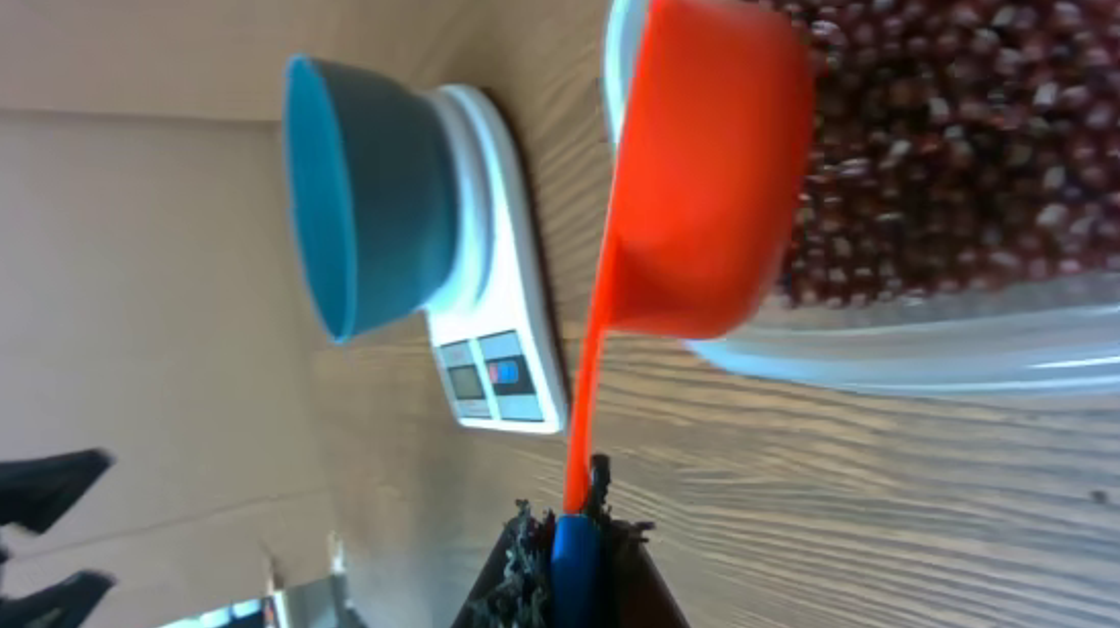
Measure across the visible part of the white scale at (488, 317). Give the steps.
Physical size ≈ 20.9 cm
Edges: (442, 88), (511, 428)
Size in pixels = √((511 - 442)² + (428 - 88)²) = 347 px
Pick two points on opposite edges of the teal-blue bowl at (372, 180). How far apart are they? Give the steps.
Physical size ≈ 13.7 cm
Edges: (357, 67), (387, 323)
Size in pixels = √((387 - 357)² + (323 - 67)²) = 258 px
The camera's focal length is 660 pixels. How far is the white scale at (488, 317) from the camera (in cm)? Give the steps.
Depth = focal length × physical size / size in pixels = 660 × 20.9 / 347 = 39.8 cm
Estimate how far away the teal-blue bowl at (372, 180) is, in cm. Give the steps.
Depth = focal length × physical size / size in pixels = 660 × 13.7 / 258 = 35.0 cm
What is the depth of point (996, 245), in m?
0.146
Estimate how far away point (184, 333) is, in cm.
103.7
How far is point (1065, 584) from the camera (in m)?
0.169
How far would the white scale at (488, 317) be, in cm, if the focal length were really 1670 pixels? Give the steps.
Depth = focal length × physical size / size in pixels = 1670 × 20.9 / 347 = 100.6 cm
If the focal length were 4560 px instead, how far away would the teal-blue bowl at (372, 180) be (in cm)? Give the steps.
Depth = focal length × physical size / size in pixels = 4560 × 13.7 / 258 = 242.1 cm
